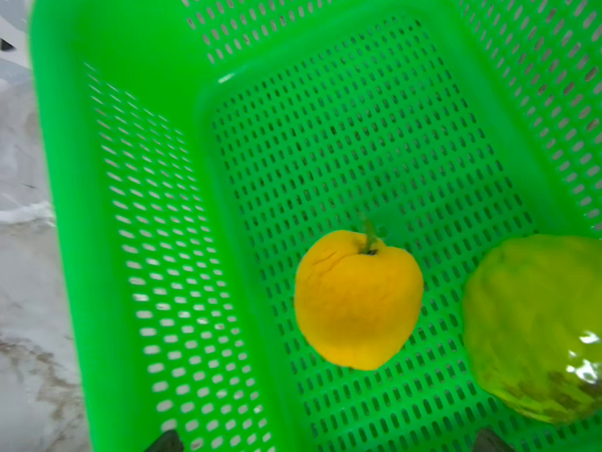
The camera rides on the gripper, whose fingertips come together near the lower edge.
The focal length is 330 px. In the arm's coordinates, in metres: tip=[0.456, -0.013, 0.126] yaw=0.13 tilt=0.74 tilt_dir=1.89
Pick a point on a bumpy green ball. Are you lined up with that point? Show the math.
Bumpy green ball: at (573, 326)
Going straight down, the gripper lands at: (354, 398)
Error right in the image ≈ 0.084 m
Error up in the image ≈ 0.032 m
Image right, in the arm's axes = (cos(yaw), sin(yaw)) = (cos(0.13), sin(0.13)) = (0.992, 0.130)
Image up, in the arm's axes = (-sin(yaw), cos(yaw)) = (-0.130, 0.992)
Move = error right × image right + error up × image up = 0.084 × (0.992, 0.130) + 0.032 × (-0.130, 0.992) = (0.079, 0.043) m
Goal = tip + move = (0.456, -0.013) + (0.079, 0.043) = (0.535, 0.030) m
Distance to move = √(0.079² + 0.043²) = 0.090 m
Lined up (within 0.02 m)? 0.090 ≥ 0.02, so no
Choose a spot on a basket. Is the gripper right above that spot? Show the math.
Basket: at (478, 108)
Going straight down, the gripper lands at: (354, 398)
Error right in the image ≈ 0.086 m
Error up in the image ≈ 0.167 m
Image right, in the arm's axes = (cos(yaw), sin(yaw)) = (cos(0.13), sin(0.13)) = (0.992, 0.130)
Image up, in the arm's axes = (-sin(yaw), cos(yaw)) = (-0.130, 0.992)
Move = error right × image right + error up × image up = 0.086 × (0.992, 0.130) + 0.167 × (-0.130, 0.992) = (0.064, 0.177) m
Goal = tip + move = (0.456, -0.013) + (0.064, 0.177) = (0.520, 0.164) m
Distance to move = √(0.064² + 0.177²) = 0.188 m
Lined up (within 0.02 m)? 0.188 ≥ 0.02, so no
